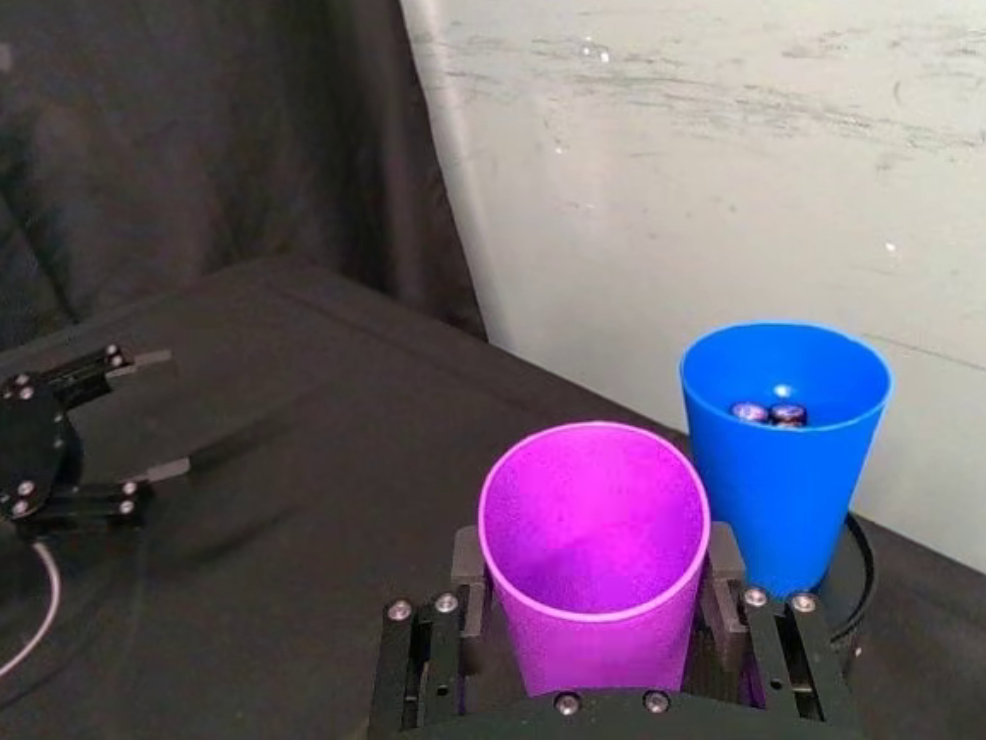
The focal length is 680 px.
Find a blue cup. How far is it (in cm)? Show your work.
Location: (780, 482)
Opposite edges: (689, 422), (856, 481)
Apparent span = sqrt((856 - 689)^2 + (481 - 422)^2) = 177 px
Physical span: about 5.2 cm
Distance = focal length * physical span / apparent span = 680 * 5.2 / 177 = 20.0 cm
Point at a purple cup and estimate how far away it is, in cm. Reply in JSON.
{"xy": [593, 510], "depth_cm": 17.1}
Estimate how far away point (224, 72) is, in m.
0.722
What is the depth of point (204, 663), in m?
0.342
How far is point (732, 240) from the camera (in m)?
0.687
